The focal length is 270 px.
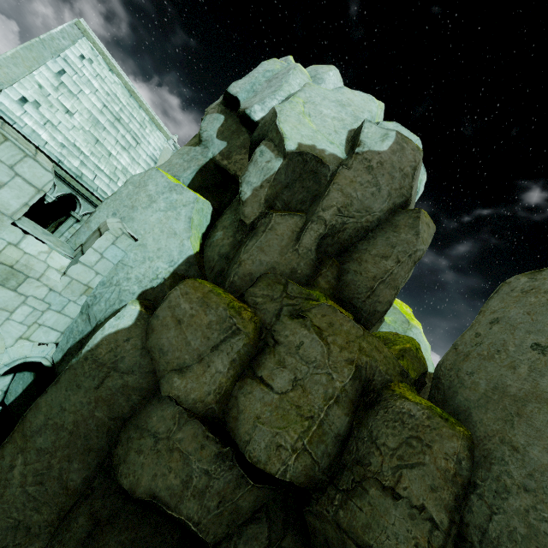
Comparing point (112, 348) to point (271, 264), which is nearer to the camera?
point (112, 348)

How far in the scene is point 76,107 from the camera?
36.4 feet

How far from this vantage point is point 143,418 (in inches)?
176

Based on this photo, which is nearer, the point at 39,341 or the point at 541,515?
the point at 541,515

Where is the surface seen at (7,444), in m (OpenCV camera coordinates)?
(-4.52, 2.89, 4.64)

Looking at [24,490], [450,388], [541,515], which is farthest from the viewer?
[24,490]

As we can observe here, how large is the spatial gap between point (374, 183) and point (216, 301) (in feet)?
15.7

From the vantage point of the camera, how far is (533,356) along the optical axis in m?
3.35

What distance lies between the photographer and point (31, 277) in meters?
4.78

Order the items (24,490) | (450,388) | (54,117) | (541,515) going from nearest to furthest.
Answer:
(541,515)
(450,388)
(24,490)
(54,117)

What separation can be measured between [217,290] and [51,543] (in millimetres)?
4581

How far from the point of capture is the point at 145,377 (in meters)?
4.79

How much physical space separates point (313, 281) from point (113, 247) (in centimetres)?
426

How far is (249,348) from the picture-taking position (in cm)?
495

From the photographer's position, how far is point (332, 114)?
7844 mm

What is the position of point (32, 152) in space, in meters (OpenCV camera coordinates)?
(-3.86, -1.94, 4.39)

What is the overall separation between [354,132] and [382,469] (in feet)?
25.5

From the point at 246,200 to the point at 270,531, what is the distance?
240 inches

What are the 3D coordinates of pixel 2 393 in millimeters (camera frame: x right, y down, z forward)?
(-5648, 2490, 5711)

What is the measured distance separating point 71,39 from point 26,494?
1650 centimetres

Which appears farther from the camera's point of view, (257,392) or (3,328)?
(3,328)

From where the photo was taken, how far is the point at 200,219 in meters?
6.69

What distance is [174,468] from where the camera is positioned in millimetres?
3822
